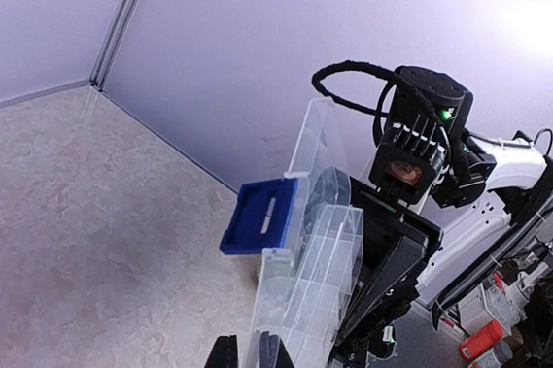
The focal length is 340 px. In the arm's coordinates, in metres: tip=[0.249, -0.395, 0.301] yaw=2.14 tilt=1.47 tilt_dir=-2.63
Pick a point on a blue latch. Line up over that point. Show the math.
Blue latch: pixel (264, 200)
Where the gripper would land: below the picture
Error right in the picture ≈ -0.011 m
Error up in the picture ≈ 0.029 m
Picture right, in the arm's axes = (cos(yaw), sin(yaw)) = (cos(2.14), sin(2.14)) = (-0.539, 0.842)
Picture up, in the arm's axes = (-sin(yaw), cos(yaw)) = (-0.842, -0.539)
Move = error right × picture right + error up × picture up = -0.011 × (-0.539, 0.842) + 0.029 × (-0.842, -0.539) = (-0.018, -0.025) m
Goal = tip + move = (0.249, -0.395) + (-0.018, -0.025) = (0.231, -0.420) m
Length of the move = √((-0.018)² + (-0.025)²) = 0.031 m
Lined up already (within 0.02 m)? 0.031 ≥ 0.02, so no
